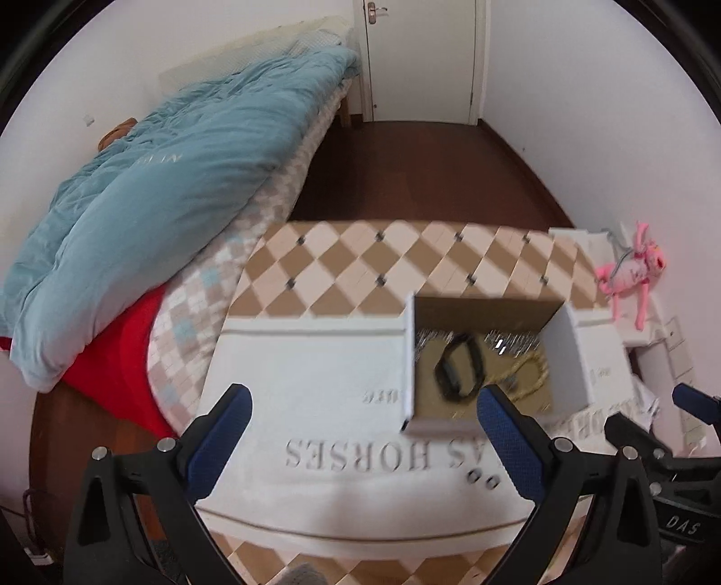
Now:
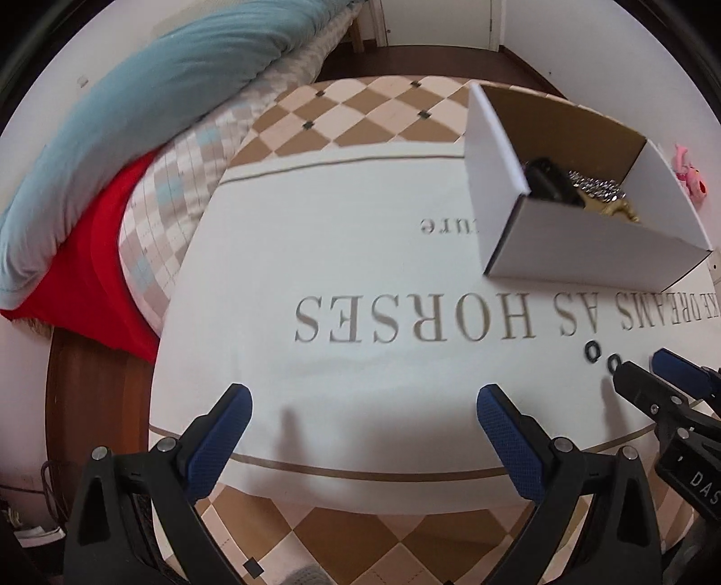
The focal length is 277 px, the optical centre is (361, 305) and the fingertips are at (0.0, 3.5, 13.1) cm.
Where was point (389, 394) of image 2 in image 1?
[339, 498]
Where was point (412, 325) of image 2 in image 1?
[354, 461]
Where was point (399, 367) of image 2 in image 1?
[345, 484]
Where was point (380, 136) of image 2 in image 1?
[344, 307]
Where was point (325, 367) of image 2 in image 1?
[303, 481]
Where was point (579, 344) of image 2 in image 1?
[463, 472]
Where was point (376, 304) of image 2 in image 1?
[334, 447]
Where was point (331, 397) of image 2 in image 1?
[306, 497]
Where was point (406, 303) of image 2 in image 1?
[351, 447]
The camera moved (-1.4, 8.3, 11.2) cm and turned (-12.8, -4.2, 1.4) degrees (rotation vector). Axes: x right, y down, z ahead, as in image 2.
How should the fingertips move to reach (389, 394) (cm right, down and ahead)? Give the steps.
Match in image 1: (339, 498)
Lens distortion: too large to triangulate
Depth ≈ 14.1 cm
Right of the camera ≈ 1.4 cm
Down from the camera ≈ 4.7 cm
From the fingertips = (right, down, depth) − fingertips = (1.4, 4.7, 14.1) − (0.0, 3.5, 13.1) = (1.4, 1.2, 1.0) cm
Would the fingertips close on that exact spot? maybe
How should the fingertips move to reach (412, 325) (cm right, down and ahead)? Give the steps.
Match in image 1: (354, 461)
Lens distortion: too large to triangulate
Depth ≈ 15.3 cm
Right of the camera = (x − centre x) × depth / focal length = (412 − 361) × 15.3 / 277 = 2.8 cm
Down from the camera = (y − centre y) × depth / focal length = (325 − 305) × 15.3 / 277 = 1.1 cm
From the fingertips = (right, down, depth) − fingertips = (2.8, 1.1, 15.3) − (0.0, 3.5, 13.1) = (2.8, -2.4, 2.2) cm
Would the fingertips close on that exact spot? no
